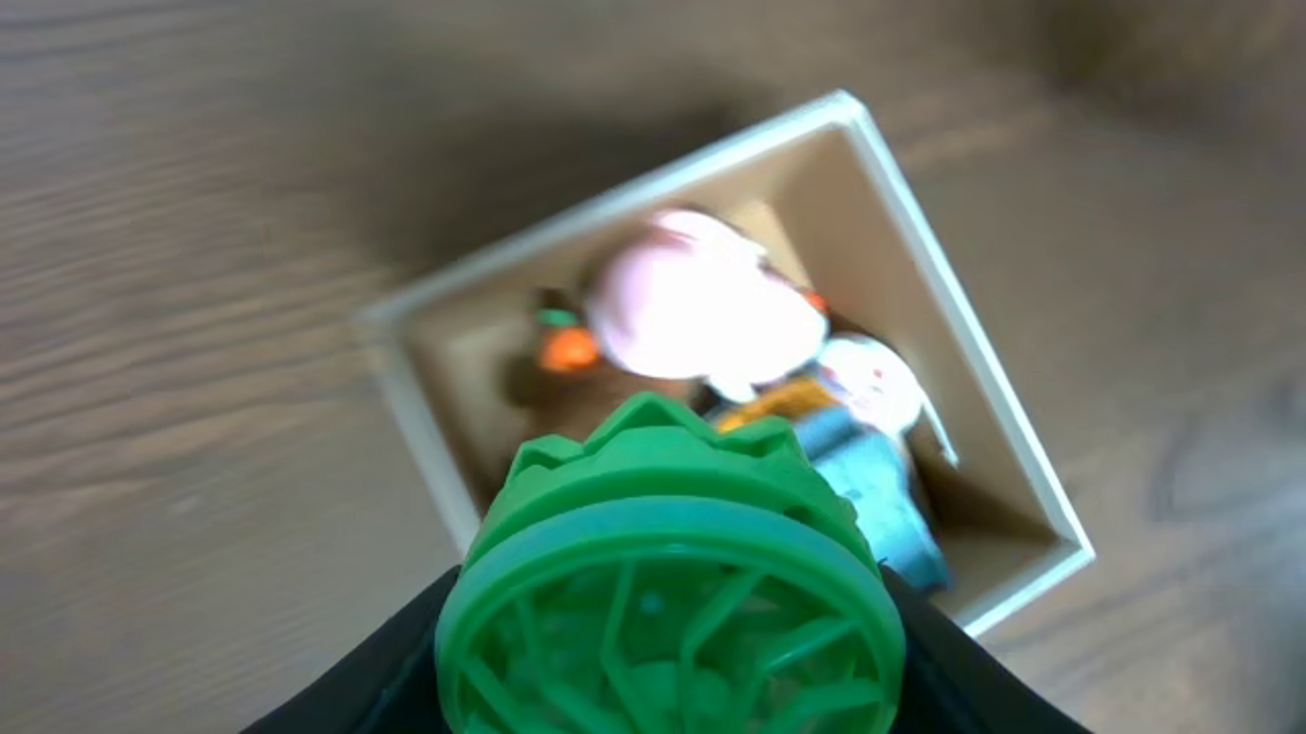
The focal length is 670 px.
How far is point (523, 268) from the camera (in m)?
0.227
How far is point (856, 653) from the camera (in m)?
0.073
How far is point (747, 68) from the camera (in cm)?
34.5
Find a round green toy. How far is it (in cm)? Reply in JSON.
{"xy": [668, 608], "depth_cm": 7.0}
